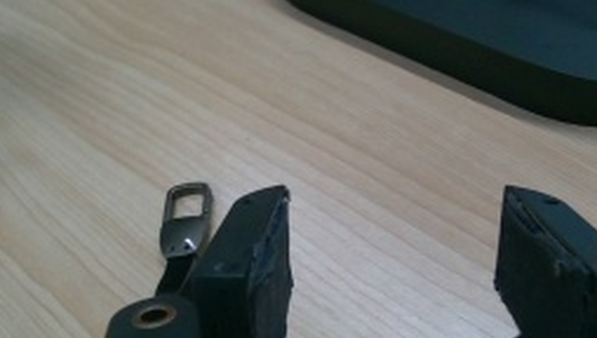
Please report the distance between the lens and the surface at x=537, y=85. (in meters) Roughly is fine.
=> About 0.24 m.
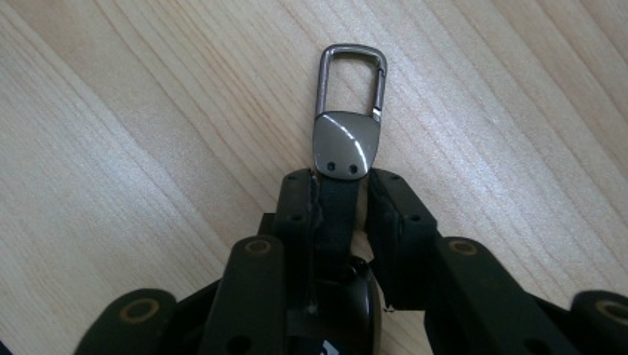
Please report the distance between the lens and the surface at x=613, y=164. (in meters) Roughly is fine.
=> About 0.11 m.
